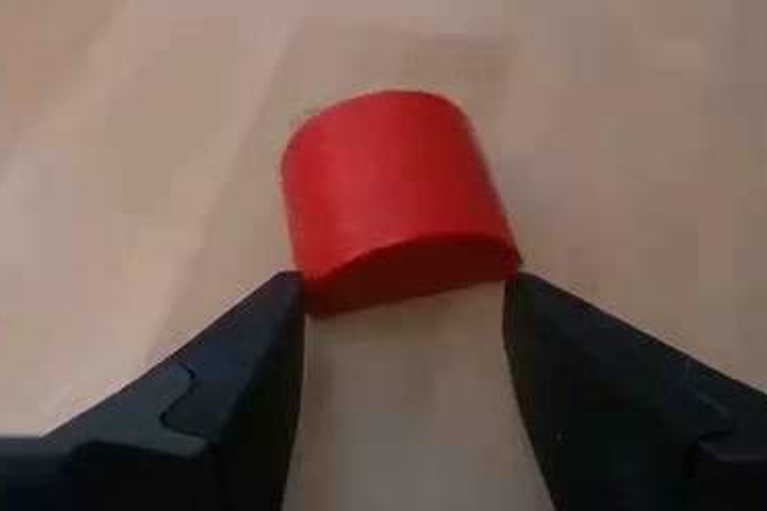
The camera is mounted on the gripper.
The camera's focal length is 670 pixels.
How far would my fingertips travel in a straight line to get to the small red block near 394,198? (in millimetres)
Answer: approx. 19 millimetres
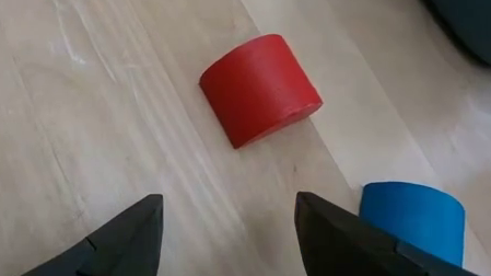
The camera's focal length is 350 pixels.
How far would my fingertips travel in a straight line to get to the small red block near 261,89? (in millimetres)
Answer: approx. 40 millimetres
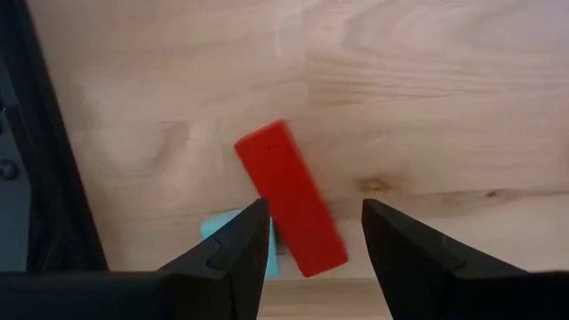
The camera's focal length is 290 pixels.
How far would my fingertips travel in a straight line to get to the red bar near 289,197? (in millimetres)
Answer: approx. 29 millimetres
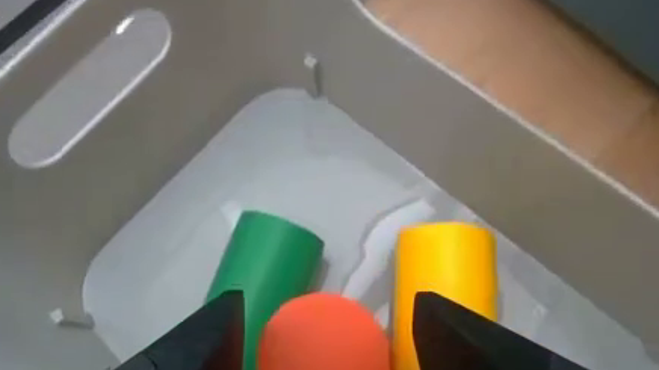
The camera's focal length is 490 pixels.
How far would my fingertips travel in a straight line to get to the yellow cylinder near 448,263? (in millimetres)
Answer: approx. 45 millimetres
